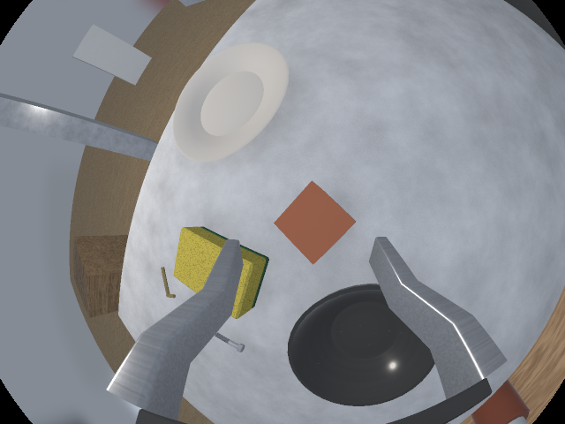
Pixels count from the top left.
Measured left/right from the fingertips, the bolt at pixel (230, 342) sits 7.0 cm left.
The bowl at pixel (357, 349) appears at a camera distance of 14.5 cm.
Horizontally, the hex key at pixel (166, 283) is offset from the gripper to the left.
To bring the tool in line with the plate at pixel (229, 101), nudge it left.
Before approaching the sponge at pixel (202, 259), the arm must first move 8.5 cm left and 5.7 cm down.
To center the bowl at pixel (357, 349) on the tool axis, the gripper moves 5.4 cm right and 11.5 cm down.
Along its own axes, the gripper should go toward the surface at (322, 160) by 2.1 cm right and 2.1 cm up.
